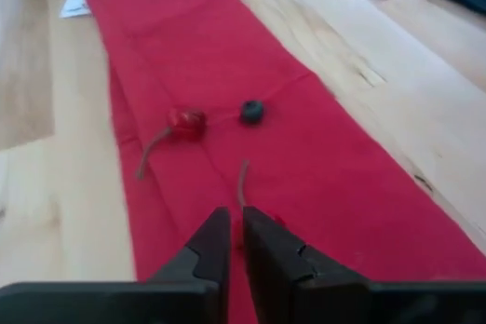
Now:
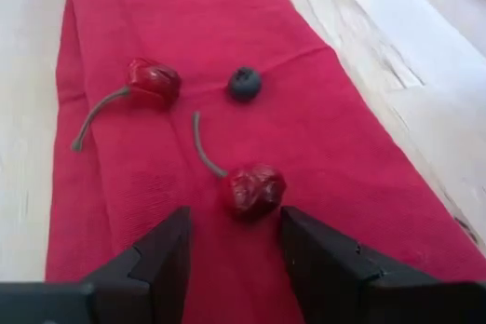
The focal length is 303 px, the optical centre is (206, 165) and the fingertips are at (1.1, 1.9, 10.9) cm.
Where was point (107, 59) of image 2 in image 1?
[148, 107]
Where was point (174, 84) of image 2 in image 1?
[202, 120]
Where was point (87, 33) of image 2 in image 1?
[130, 89]
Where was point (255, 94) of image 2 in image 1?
[261, 117]
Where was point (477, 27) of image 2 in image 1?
[426, 30]
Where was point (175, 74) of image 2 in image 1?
[202, 113]
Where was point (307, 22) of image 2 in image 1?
[293, 55]
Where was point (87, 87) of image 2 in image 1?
[139, 133]
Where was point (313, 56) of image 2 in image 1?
[301, 81]
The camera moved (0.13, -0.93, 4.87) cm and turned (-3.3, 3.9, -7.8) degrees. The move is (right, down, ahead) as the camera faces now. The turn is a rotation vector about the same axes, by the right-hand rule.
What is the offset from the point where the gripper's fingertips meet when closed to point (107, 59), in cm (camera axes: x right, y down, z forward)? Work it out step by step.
In image 1: (148, 107)
Lens distortion: small
Corrected for the turn = (148, 107) rotated by (3.3, -3.9, 7.8) degrees = (135, 79)
Parallax in x = 135 - 107 = 28 px
Pixels from centre = 135 - 206 = -71 px
Depth = (focal length * move right - pixels from centre * move ahead) / parallax = (303 * 0.13 - (-71) * 4.87) / 28 = (39.39 - (-345.77)) / 28 = 385.16 / 28 = 13.8 cm
Right of the camera = (x - centre x) * depth / focal length = (107 - 206) * 13.8 / 303 = -4.5 cm
Down from the camera = (y - centre y) * depth / focal length = (59 - 165) * 13.8 / 303 = -4.8 cm
From the fingertips = (right, down, depth) - fingertips = (-4.5, -4.8, 13.8) - (1.1, 1.9, 10.9) = (-5.6, -6.7, 2.9) cm
Would closing now pinch that exact spot? no
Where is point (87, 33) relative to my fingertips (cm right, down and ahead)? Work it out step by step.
In image 1: (130, 89)
Lens distortion: small
Corrected for the turn = (130, 89) rotated by (3.3, -3.9, 7.8) degrees = (119, 57)
Parallax in x = 119 - 87 = 32 px
Pixels from centre = 119 - 206 = -87 px
Depth = (focal length * move right - pixels from centre * move ahead) / parallax = (303 * 0.13 - (-87) * 4.87) / 32 = (39.39 - (-423.69)) / 32 = 463.08 / 32 = 14.5 cm
Right of the camera = (x - centre x) * depth / focal length = (87 - 206) * 14.5 / 303 = -5.7 cm
Down from the camera = (y - centre y) * depth / focal length = (33 - 165) * 14.5 / 303 = -6.3 cm
From the fingertips = (right, down, depth) - fingertips = (-5.7, -6.3, 14.5) - (1.1, 1.9, 10.9) = (-6.8, -8.2, 3.6) cm
Would closing now pinch that exact spot? no
